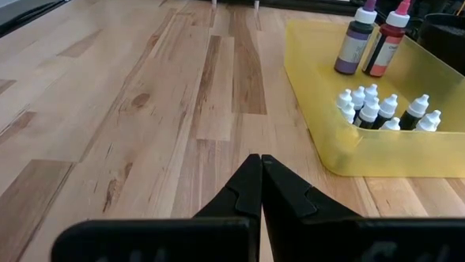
hey which is nearer the gripper tips, the dark pot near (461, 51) or the translucent yellow tray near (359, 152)? -> translucent yellow tray
